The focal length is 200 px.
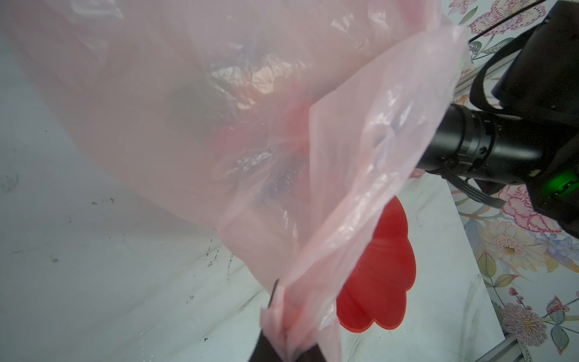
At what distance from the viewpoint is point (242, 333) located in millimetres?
222

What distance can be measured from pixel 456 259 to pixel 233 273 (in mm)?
600

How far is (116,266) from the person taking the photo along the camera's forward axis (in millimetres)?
188

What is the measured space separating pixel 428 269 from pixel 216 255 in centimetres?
46.9

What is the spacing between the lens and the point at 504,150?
0.522ft

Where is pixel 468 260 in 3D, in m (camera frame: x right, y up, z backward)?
(0.511, -0.221, -0.569)

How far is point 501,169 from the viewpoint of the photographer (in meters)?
0.165

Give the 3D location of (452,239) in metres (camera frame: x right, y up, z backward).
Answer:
(0.458, -0.165, -0.561)

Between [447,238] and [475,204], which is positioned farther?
[475,204]

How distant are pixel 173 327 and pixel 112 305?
0.055m

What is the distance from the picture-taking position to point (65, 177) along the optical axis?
0.191 m

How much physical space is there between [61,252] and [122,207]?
0.052 metres

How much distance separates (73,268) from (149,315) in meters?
0.074

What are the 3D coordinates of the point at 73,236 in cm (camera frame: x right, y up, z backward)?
(-18.9, -5.0, -18.0)

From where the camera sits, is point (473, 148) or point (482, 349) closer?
point (473, 148)

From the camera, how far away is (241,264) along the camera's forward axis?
0.810 ft

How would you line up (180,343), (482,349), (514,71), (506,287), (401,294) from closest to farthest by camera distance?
(514,71) < (180,343) < (401,294) < (482,349) < (506,287)

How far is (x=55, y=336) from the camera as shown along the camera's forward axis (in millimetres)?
157

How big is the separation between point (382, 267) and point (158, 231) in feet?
1.116

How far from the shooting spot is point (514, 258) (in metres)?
0.586

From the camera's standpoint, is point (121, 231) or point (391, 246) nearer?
point (121, 231)

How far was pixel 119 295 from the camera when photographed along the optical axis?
18.3 cm

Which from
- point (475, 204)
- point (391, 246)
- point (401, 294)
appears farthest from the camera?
point (475, 204)
